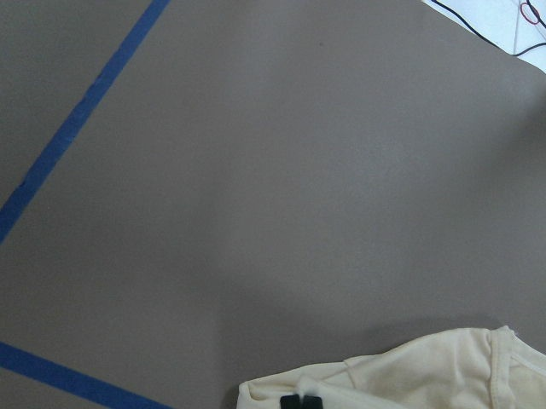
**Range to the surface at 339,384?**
Approximately 23.6cm.

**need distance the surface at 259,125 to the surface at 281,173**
Best guess: 3.8cm.

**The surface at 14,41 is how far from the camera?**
Looks like 24.2cm.

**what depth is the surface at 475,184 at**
33.0cm from the camera.

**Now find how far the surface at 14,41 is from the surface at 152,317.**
Close to 18.8cm.

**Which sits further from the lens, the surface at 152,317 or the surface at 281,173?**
The surface at 281,173.

